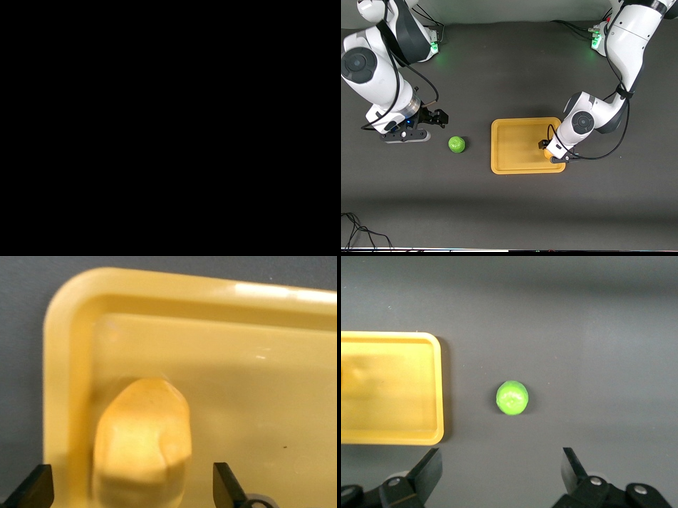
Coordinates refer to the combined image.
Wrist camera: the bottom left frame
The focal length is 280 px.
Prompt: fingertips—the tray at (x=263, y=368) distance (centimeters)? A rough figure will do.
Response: Estimated at 12 cm.

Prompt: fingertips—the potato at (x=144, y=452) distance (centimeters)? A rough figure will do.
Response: Estimated at 2 cm.

